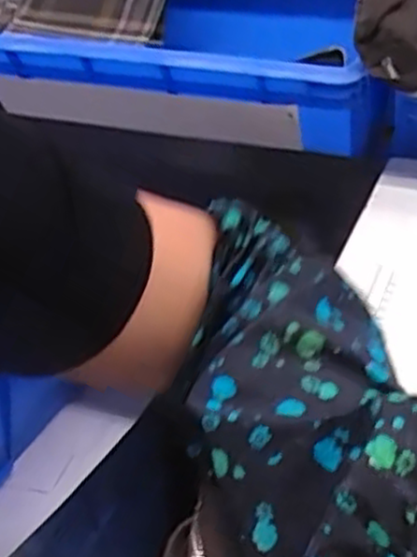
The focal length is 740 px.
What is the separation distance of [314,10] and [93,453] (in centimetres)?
57.5

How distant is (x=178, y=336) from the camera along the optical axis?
0.342 meters

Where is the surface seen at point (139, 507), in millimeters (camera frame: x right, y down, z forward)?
(-90, 298, 942)

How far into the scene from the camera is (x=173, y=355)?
13.52 inches

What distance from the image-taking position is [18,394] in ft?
2.635

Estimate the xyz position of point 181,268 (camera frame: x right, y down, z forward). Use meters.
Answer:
(-0.012, -0.005, 0.348)

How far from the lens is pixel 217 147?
68.2 centimetres

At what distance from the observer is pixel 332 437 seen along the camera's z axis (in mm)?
247

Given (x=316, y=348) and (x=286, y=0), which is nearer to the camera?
(x=316, y=348)

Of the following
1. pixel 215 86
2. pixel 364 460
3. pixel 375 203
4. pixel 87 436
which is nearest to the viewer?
pixel 364 460

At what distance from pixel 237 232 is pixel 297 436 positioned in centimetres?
13.8

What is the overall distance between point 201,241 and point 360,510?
0.176m

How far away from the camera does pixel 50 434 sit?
84.2cm

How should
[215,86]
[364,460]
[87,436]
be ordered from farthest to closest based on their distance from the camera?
[87,436] → [215,86] → [364,460]

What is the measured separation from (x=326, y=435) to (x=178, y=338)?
0.372 feet

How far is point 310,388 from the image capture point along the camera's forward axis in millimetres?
288

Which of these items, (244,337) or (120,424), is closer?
(244,337)

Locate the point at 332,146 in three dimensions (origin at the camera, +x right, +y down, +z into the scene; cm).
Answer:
(11.1, -11.7, 66.7)

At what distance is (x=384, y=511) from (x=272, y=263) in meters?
0.155

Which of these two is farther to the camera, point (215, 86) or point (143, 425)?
point (143, 425)

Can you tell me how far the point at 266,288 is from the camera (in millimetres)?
334

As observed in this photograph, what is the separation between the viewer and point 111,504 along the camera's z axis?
0.948 m
